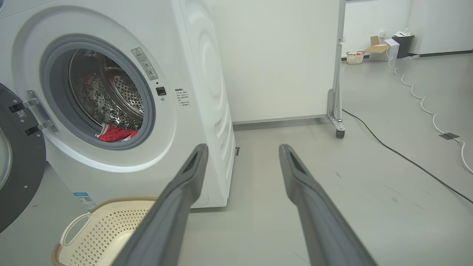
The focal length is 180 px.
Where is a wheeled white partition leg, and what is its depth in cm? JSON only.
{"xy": [330, 101], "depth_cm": 103.6}
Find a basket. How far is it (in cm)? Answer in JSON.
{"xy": [92, 248], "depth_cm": 52.7}
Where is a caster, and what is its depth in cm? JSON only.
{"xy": [340, 133], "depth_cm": 96.6}
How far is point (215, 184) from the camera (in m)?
0.603
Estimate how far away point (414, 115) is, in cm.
108.1
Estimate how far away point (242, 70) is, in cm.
95.8
